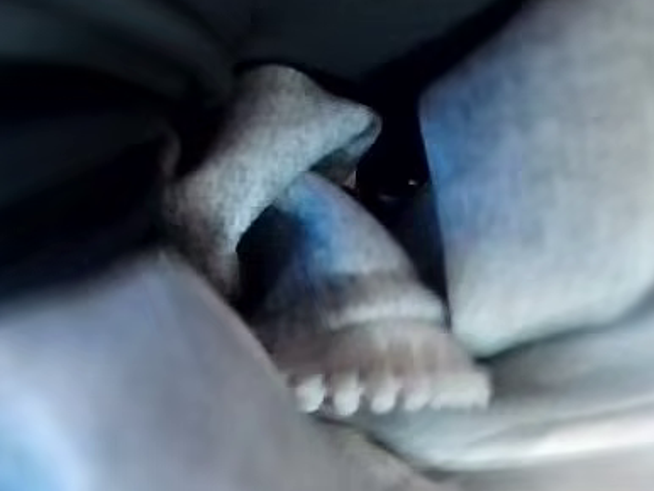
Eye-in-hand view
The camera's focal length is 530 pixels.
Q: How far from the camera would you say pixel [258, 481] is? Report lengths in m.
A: Roughly 0.054 m.
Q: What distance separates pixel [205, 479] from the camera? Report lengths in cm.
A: It's roughly 5.2 cm from the lens.
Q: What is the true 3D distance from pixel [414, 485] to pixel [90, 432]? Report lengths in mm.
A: Just about 61 mm.
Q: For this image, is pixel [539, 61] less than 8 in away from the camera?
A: yes
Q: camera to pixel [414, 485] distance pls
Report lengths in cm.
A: Roughly 9.1 cm from the viewpoint.
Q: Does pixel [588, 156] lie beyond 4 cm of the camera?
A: yes
